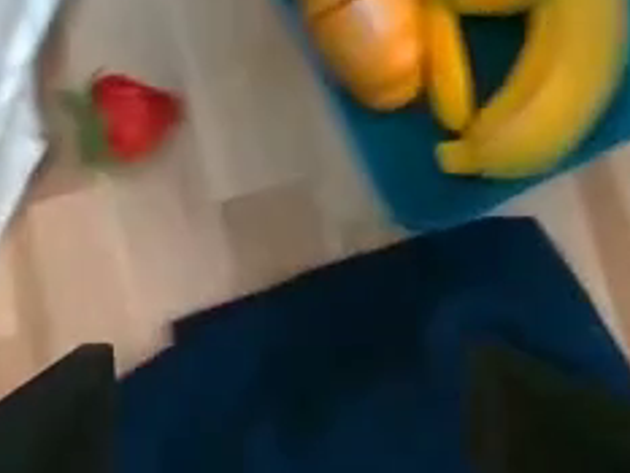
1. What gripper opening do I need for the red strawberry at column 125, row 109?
Roughly 42 millimeters.
